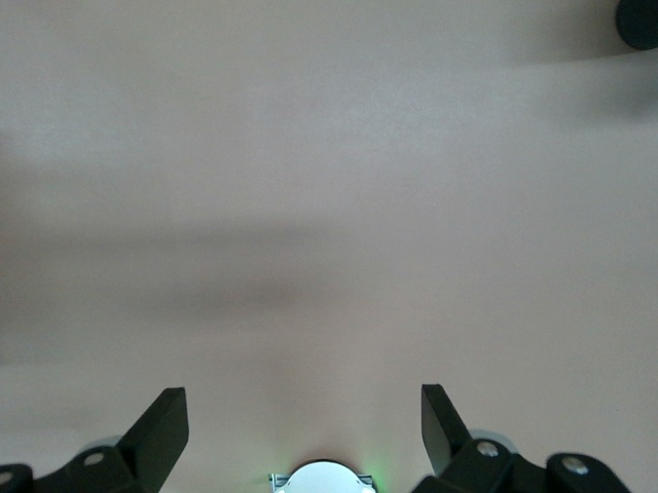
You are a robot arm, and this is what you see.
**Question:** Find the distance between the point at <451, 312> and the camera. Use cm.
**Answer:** about 65.6 cm

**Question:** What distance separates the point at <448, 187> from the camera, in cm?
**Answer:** about 61.2 cm

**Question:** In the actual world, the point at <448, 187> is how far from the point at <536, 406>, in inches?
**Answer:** about 16.5 in

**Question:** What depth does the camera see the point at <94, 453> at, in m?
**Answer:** about 0.104 m

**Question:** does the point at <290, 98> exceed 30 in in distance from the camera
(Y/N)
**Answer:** N

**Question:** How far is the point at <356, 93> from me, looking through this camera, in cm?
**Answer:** about 58.3 cm

